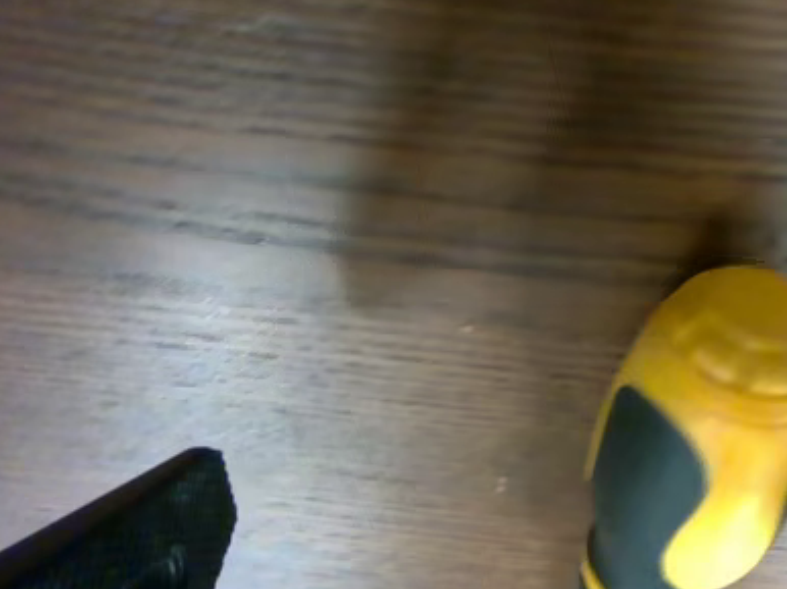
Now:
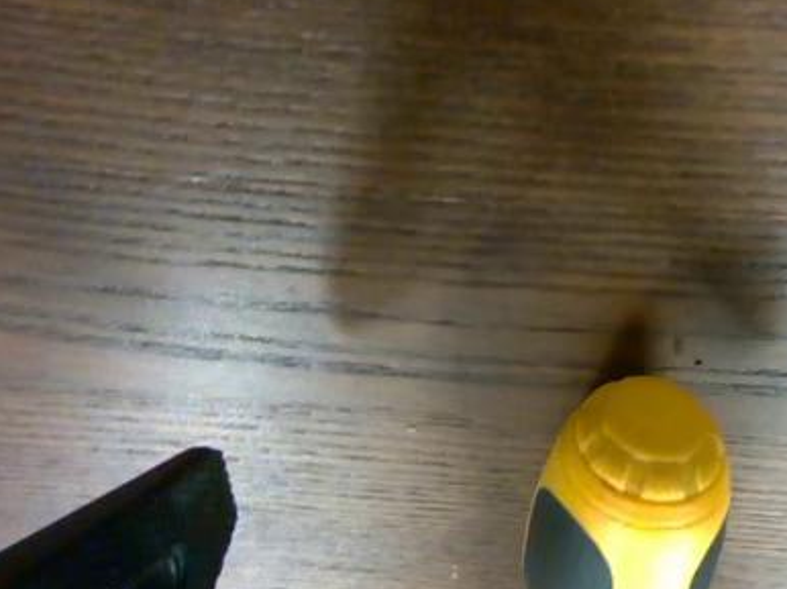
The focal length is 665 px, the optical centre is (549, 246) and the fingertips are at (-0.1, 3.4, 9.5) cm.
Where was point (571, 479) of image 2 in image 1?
[664, 373]
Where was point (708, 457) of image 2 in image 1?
out of view
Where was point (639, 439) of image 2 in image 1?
[748, 327]
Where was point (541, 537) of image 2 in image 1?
[619, 437]
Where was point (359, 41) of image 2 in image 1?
out of view
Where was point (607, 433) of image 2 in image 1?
[711, 322]
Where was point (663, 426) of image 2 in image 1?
[774, 315]
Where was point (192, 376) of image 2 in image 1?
[228, 261]
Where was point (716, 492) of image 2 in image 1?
out of view
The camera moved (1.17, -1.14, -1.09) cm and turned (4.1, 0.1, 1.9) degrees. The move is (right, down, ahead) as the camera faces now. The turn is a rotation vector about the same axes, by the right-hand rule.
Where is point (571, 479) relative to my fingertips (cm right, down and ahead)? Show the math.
In image 1: (664, 373)
Lens distortion: small
Without the rotation = (664, 373) rotated by (-4.1, -0.1, -1.9) degrees = (670, 419)
Shift in x = 670 - 571 = 99 px
Pixels from centre = 670 - 549 = 121 px
Depth = (focal length · move right - pixels from centre · move ahead) / shift = (665 · 1.17 - 121 · (-1.09)) / 99 = (778.05 - (-131.89)) / 99 = 909.94 / 99 = 9.2 cm
Right of the camera = (x - centre x) · depth / focal length = (571 - 549) · 9.2 / 665 = 0.3 cm
Down from the camera = (y - centre y) · depth / focal length = (479 - 246) · 9.2 / 665 = 3.2 cm
Offset = (right, down, depth) - fingertips = (0.3, 3.2, 9.2) - (-0.1, 3.4, 9.5) = (0.4, -0.2, -0.3) cm
Between the fingers? yes
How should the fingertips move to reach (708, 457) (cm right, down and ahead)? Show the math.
In image 1: out of view, so can't triangulate
Estimated depth ≈ 9.1 cm
Right of the camera = (x - centre x) · depth / focal length = (708 - 549) · 9.1 / 665 = 2.2 cm
Down from the camera = (y - centre y) · depth / focal length = (457 - 246) · 9.1 / 665 = 2.9 cm
Offset = (right, down, depth) - fingertips = (2.2, 2.9, 9.1) - (-0.1, 3.4, 9.5) = (2.3, -0.5, -0.4) cm
Between the fingers? maybe
